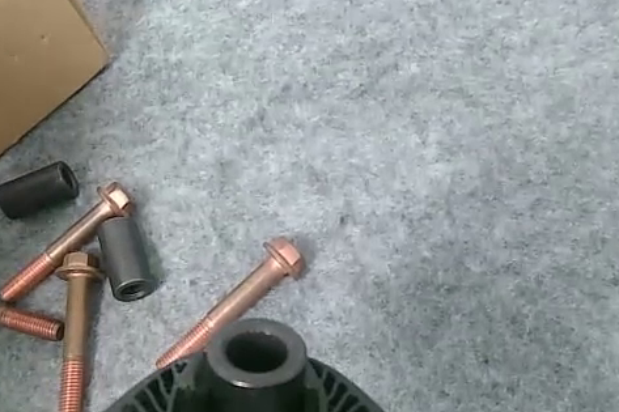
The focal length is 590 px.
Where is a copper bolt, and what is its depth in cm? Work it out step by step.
Location: (114, 203)
Edge pixels: (0, 291), (125, 191)
Size in the image = √((125 - 0)² + (291 - 191)²) = 160 px
Physical size ≈ 7.3 cm
Distance from the camera = focal length × physical size / size in the image = 590 × 7.3 / 160 = 26.9 cm
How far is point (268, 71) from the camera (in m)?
0.29
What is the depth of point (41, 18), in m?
0.27
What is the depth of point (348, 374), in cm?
23.1
